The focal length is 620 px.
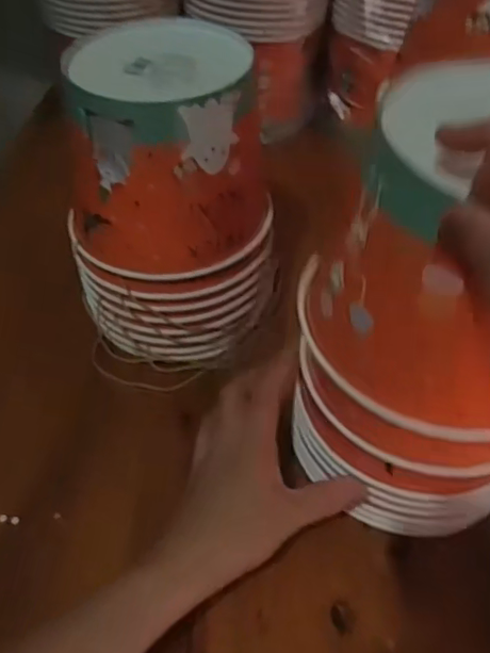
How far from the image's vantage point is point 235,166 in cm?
42.4

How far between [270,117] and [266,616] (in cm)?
54.1

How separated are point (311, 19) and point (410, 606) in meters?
0.570

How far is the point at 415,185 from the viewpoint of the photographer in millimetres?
265

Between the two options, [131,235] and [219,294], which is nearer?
[131,235]

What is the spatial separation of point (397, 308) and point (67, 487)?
274mm

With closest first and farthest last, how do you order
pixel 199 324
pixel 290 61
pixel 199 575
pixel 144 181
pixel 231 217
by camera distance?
pixel 199 575
pixel 144 181
pixel 231 217
pixel 199 324
pixel 290 61

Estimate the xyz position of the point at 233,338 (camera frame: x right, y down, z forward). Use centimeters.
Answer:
(-1.0, 0.9, 51.9)

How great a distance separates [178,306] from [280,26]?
36.3 cm

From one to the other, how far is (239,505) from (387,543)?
115 mm

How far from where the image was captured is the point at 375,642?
385mm

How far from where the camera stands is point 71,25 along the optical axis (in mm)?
634

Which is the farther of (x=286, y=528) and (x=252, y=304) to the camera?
(x=252, y=304)

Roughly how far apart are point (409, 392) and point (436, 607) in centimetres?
16.5

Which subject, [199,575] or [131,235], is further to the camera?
[131,235]

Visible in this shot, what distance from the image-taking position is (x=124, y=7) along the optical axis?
615 millimetres

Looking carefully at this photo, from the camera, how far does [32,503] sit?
0.429 m

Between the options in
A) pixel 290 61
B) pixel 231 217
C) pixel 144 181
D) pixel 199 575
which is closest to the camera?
pixel 199 575

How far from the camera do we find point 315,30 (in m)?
0.682

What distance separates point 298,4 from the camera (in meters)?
0.629

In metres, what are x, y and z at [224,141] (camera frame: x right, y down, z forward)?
(-0.014, -0.124, 0.405)

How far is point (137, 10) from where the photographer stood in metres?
0.622

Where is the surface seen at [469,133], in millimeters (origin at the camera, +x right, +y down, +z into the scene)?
(90, -78, 248)
